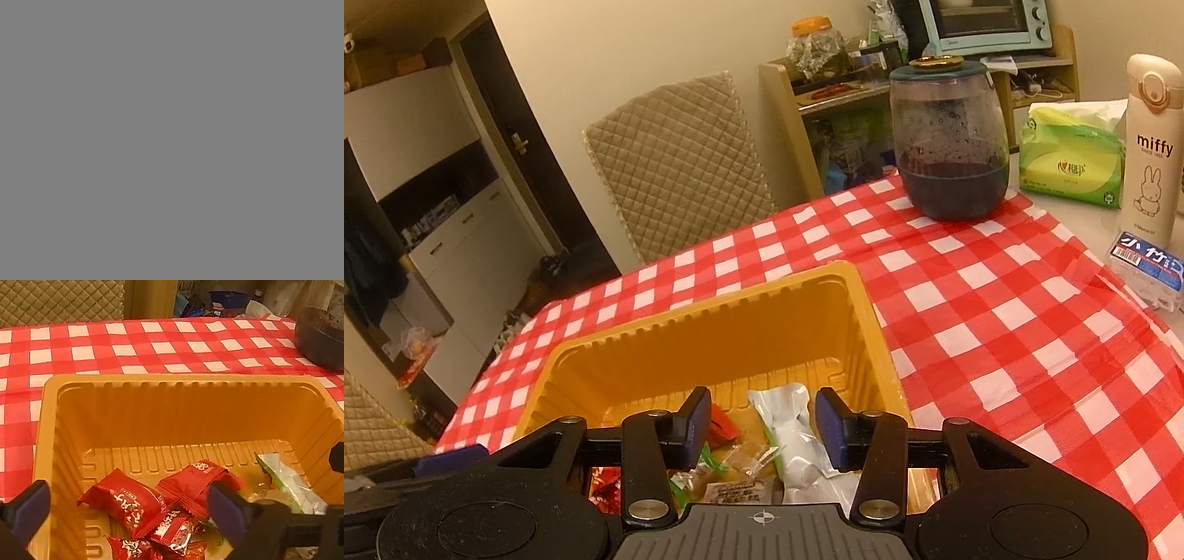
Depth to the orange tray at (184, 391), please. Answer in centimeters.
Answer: approximately 29.5 cm
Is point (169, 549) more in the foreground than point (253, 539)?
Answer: no
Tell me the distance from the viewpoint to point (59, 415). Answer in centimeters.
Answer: approximately 24.7 cm
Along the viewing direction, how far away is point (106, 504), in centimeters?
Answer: approximately 24.0 cm
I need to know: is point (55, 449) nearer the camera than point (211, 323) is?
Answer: yes
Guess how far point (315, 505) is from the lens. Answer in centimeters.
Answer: approximately 26.3 cm
